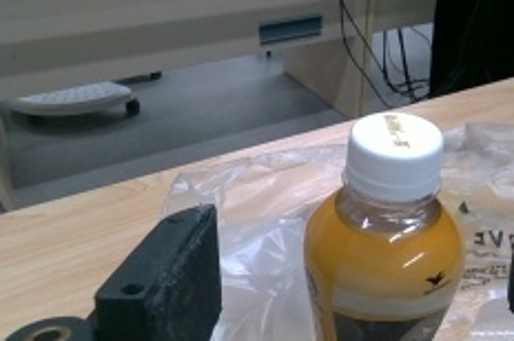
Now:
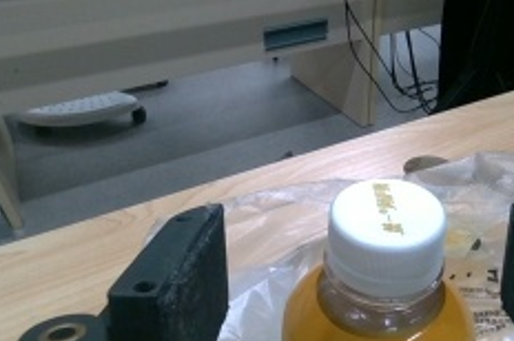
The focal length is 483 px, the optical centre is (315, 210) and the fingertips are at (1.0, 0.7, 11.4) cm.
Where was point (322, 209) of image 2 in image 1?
[328, 169]
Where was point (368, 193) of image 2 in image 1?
[381, 122]
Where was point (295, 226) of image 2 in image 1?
[301, 188]
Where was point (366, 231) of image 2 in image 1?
[381, 146]
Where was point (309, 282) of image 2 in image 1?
[327, 204]
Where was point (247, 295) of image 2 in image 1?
[260, 241]
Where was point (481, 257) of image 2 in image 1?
[469, 221]
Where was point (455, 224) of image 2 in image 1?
[447, 184]
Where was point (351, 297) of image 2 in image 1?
[366, 204]
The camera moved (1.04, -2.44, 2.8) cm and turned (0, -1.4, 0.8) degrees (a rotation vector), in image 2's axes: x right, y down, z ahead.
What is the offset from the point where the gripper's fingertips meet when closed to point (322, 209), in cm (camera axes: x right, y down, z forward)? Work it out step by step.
In image 1: (328, 169)
Lens distortion: small
Corrected for the turn = (328, 169) rotated by (0, 1.4, -0.8) degrees = (339, 169)
Shift in y = 169 - 209 = -40 px
Pixels from centre = 169 - 210 = -41 px
Depth = (focal length × move down - pixels from centre × move ahead) / shift = (483 × (-2.44) - (-41) × 2.8) / (-40) = (-1178.52 - (-114.8)) / (-40) = -1063.72 / (-40) = 26.6 cm
Right of the camera = (x - centre x) × depth / focal length = (322 - 315) × 26.6 / 483 = 0.4 cm
Down from the camera = (y - centre y) × depth / focal length = (209 - 210) × 26.6 / 483 = -0.1 cm
From the fingertips = (right, down, depth) - fingertips = (0.4, -0.1, 26.6) - (1.0, 0.7, 11.4) = (-0.6, -0.8, 15.2) cm
Would the fingertips close on that exact spot? no
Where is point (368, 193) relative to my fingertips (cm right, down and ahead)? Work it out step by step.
In image 1: (381, 122)
Lens distortion: small
Corrected for the turn = (381, 122) rotated by (0, 1.4, -0.8) degrees = (392, 121)
Shift in y = 121 - 193 = -72 px
Pixels from centre = 121 - 210 = -89 px
Depth = (focal length × move down - pixels from centre × move ahead) / shift = (483 × (-2.44) - (-89) × 2.8) / (-72) = (-1178.52 - (-249.2)) / (-72) = -929.32 / (-72) = 12.9 cm
Right of the camera = (x - centre x) × depth / focal length = (368 - 315) × 12.9 / 483 = 1.4 cm
Down from the camera = (y - centre y) × depth / focal length = (193 - 210) × 12.9 / 483 = -0.5 cm
From the fingertips = (right, down, depth) - fingertips = (1.4, -0.5, 12.9) - (1.0, 0.7, 11.4) = (0.4, -1.2, 1.5) cm
Would the fingertips close on that exact spot? no
